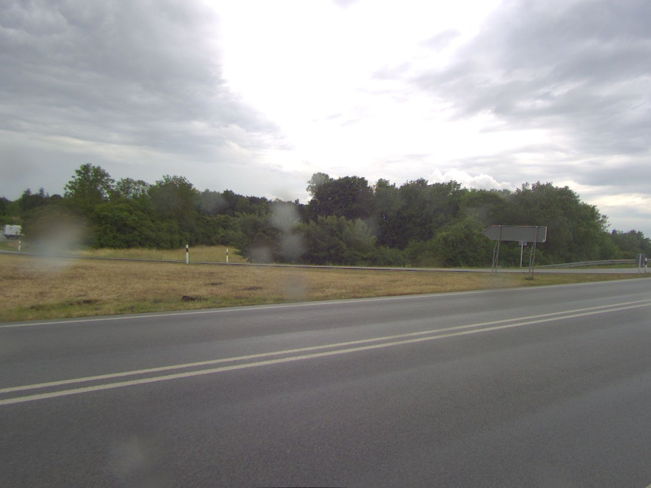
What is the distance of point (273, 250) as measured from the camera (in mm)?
48793

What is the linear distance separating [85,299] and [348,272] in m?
11.6

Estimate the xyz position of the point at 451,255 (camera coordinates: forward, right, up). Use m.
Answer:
(49.27, 15.16, -1.43)

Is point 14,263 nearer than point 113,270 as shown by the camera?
No

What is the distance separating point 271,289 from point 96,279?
5.95m

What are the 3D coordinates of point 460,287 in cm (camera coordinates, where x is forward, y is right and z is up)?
(1390, 459, -144)

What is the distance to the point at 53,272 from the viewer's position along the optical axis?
1406 centimetres

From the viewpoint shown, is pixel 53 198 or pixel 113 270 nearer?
pixel 113 270

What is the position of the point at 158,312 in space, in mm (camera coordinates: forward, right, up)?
(8289, -3546, -1398)

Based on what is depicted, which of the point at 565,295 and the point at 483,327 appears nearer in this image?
the point at 483,327

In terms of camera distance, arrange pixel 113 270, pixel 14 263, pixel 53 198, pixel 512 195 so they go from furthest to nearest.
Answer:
pixel 53 198, pixel 512 195, pixel 14 263, pixel 113 270

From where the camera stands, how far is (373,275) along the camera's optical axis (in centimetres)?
1824

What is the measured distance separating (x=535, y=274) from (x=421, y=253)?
92.5 feet

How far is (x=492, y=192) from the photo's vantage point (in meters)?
51.6

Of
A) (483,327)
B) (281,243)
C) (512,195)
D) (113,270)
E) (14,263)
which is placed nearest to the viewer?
(483,327)

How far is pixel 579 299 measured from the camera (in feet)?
38.4

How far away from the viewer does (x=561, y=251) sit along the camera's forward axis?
55240mm

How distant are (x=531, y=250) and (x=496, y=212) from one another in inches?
255

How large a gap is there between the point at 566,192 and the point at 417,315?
190 feet

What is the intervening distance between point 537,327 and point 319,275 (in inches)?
412

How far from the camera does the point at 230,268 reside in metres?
18.8

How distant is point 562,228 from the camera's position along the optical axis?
4932cm

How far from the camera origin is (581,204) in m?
59.0
